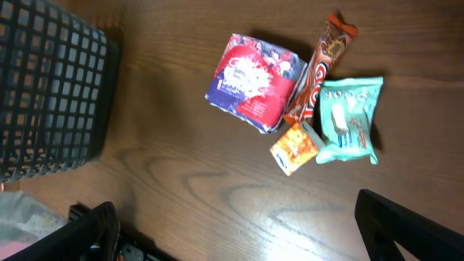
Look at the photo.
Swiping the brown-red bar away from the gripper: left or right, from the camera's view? Right.
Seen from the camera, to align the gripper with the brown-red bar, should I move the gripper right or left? Right.
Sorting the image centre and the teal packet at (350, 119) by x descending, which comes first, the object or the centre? The object.
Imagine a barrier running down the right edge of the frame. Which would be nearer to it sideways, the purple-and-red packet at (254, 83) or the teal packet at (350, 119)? The teal packet.
